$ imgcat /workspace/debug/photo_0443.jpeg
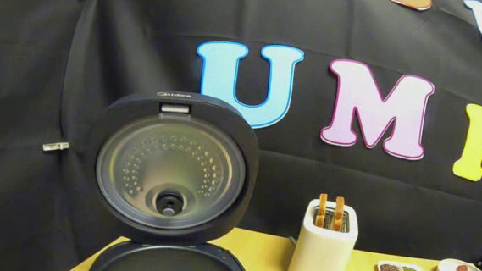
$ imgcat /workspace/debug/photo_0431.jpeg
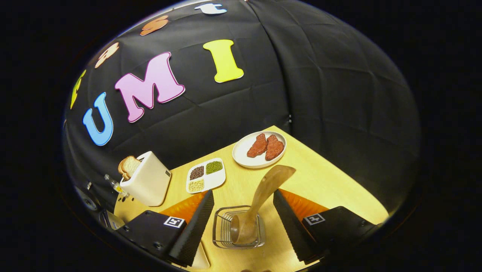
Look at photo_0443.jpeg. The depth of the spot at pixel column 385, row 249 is 28.2 in.
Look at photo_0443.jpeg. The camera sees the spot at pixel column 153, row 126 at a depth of 12.1 in.
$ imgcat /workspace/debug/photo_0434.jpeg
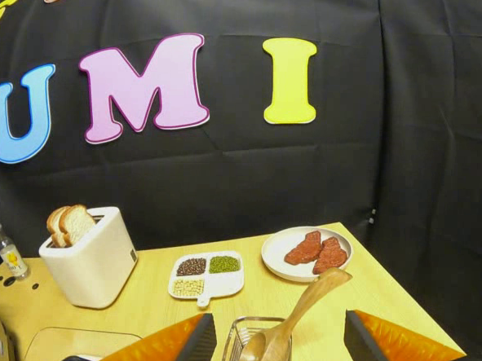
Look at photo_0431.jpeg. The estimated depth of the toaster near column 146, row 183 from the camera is 11.5 in.
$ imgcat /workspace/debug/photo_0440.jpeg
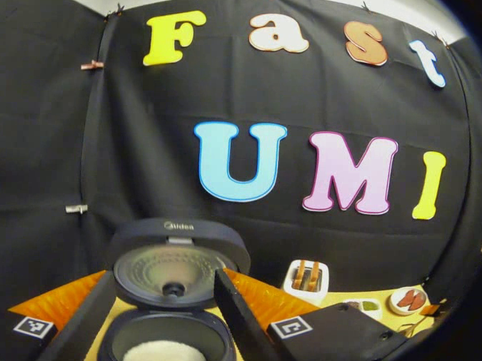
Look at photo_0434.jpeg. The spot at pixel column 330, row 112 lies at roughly 30.9 in from the camera.
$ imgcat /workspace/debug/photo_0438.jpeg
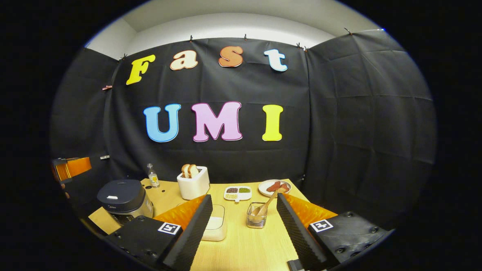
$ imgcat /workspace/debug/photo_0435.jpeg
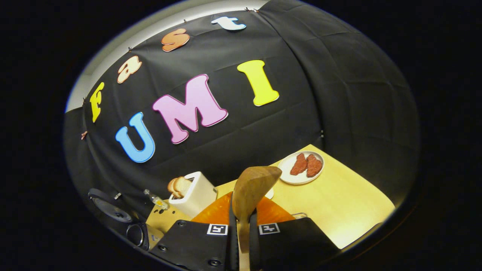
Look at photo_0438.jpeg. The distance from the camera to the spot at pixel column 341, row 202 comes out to 25.7 in.
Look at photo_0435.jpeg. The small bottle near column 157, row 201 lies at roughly 18.5 in from the camera.
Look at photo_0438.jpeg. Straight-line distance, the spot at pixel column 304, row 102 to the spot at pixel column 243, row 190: 38.4 in.
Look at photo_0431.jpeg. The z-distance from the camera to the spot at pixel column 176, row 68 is 17.3 in.
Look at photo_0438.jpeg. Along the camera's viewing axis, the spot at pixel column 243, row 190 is 28.5 in out.
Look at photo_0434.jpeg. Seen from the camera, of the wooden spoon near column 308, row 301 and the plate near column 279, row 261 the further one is the plate.
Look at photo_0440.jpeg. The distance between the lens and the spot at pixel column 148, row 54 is 31.7 in.
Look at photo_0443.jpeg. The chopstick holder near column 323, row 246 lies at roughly 18.9 in from the camera.
